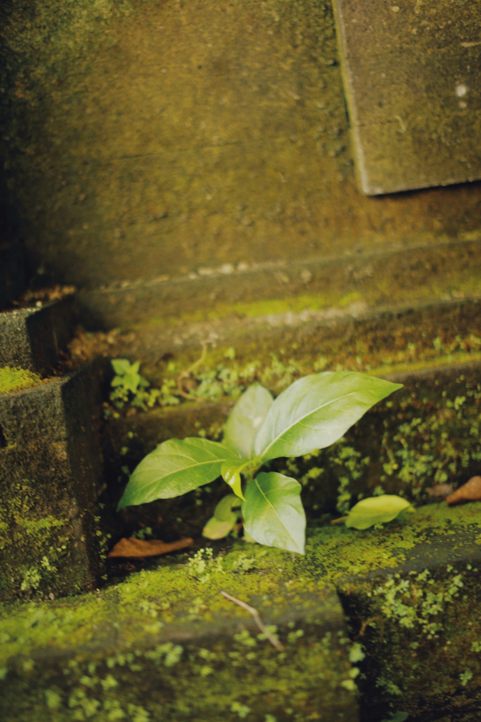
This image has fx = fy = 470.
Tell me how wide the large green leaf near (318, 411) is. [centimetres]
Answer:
4.9 centimetres
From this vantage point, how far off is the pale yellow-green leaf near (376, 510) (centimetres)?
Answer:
33.9 centimetres
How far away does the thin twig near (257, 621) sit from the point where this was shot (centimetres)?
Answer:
26.5 centimetres
